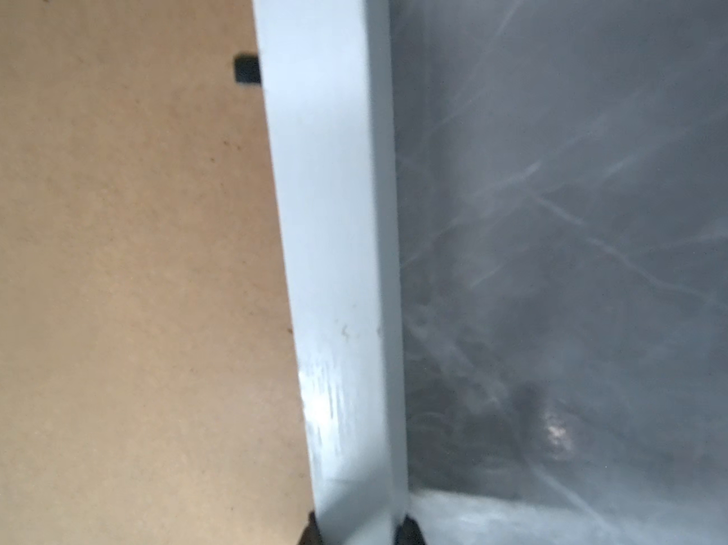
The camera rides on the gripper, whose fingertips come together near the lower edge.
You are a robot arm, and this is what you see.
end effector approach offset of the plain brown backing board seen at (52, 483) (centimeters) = 3.1
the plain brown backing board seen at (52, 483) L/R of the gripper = left
